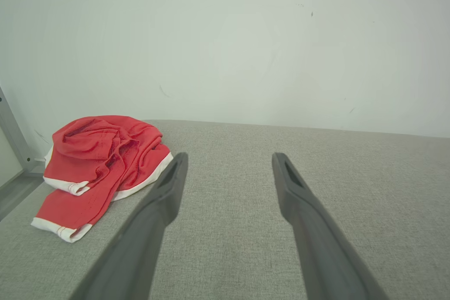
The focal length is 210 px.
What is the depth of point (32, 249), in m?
0.207
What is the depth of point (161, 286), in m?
0.181
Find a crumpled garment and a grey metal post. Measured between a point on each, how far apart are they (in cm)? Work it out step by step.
Crumpled garment: pixel (97, 160), depth ≈ 28.9 cm
Grey metal post: pixel (5, 125), depth ≈ 60.8 cm
Offset across the image ≈ 49.2 cm
Depth offset = 60.8 - 28.9 = 31.9 cm
Distance = √(offset across the image² + depth offset²) = √(49.2² + 31.9²) = 58.6 cm
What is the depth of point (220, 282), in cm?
18.5
